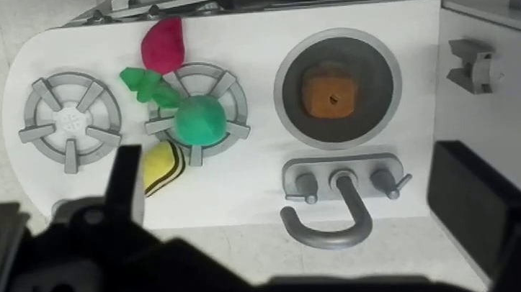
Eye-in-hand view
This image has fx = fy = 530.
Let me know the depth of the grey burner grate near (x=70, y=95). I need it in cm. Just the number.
72.8
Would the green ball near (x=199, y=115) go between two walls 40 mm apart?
no
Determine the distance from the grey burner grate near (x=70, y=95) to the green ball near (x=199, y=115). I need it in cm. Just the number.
18.7
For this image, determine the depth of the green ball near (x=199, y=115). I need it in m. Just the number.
0.670
